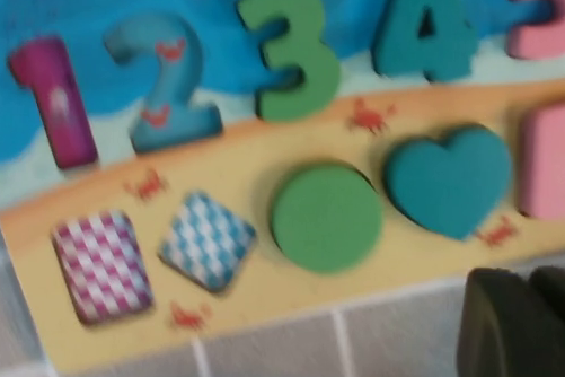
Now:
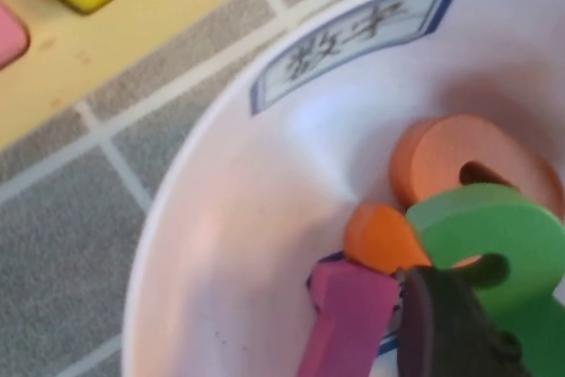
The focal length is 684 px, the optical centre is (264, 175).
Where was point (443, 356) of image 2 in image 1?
on the gripper
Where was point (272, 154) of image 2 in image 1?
out of view
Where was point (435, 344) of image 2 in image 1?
on the gripper
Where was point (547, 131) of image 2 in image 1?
out of view
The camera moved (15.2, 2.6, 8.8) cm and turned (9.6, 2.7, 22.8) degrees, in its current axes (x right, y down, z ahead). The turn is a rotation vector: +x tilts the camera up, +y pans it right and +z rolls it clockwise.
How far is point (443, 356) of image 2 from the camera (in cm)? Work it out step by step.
Same point in image 1: it moves with the camera, so can't triangulate
Depth ~ 8.2 cm
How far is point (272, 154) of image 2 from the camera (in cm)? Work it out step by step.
Same point in image 1: out of view, so can't triangulate
Depth ~ 14.3 cm
